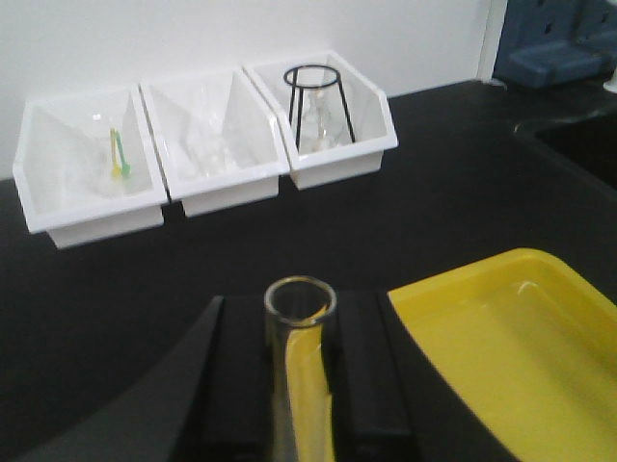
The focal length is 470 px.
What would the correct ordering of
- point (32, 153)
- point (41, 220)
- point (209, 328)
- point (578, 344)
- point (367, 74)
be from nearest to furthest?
point (209, 328)
point (578, 344)
point (41, 220)
point (32, 153)
point (367, 74)

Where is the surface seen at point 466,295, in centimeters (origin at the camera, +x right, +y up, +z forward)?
(17.6, -9.1, 49.9)

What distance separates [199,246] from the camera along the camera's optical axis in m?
0.59

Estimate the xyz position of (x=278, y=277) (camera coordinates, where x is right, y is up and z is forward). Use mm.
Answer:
(-22, -79, 546)

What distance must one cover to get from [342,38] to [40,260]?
0.56 metres

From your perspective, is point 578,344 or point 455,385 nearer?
point 455,385

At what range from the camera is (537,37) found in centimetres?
89.4

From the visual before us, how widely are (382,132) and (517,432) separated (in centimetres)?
39.9

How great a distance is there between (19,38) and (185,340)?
683mm

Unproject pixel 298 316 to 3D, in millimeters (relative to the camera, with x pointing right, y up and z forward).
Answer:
(0, -23, 101)

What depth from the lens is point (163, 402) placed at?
7.3cm

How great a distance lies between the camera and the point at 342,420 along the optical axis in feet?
0.26

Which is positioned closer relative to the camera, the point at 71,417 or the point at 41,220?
the point at 71,417

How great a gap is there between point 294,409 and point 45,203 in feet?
1.89

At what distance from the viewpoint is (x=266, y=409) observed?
0.08m

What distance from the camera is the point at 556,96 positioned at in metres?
0.85

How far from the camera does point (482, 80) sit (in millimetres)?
923

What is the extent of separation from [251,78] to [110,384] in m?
0.46

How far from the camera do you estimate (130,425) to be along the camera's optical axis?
6.8cm

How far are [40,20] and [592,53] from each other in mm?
919

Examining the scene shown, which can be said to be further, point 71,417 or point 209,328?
point 71,417

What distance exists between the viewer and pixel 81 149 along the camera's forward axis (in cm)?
69.6

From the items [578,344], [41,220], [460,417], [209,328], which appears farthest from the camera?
[41,220]
